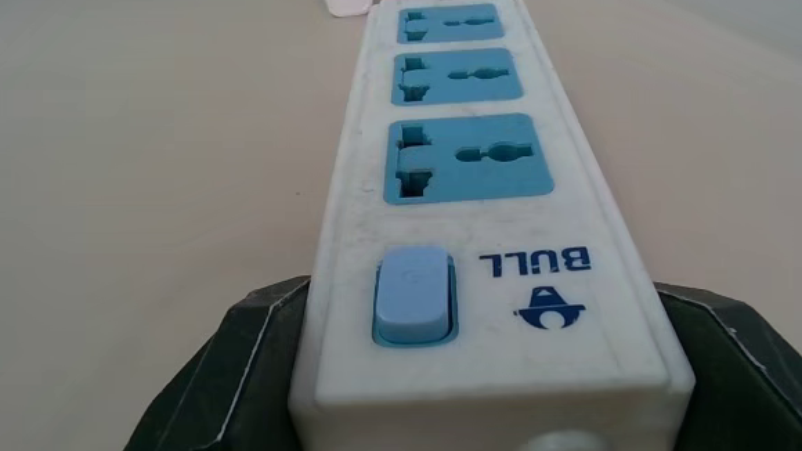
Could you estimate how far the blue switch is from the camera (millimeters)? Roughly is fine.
Roughly 80 millimeters
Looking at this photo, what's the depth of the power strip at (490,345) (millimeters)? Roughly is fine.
Roughly 75 millimeters
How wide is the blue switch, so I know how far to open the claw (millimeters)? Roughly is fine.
Roughly 11 millimeters
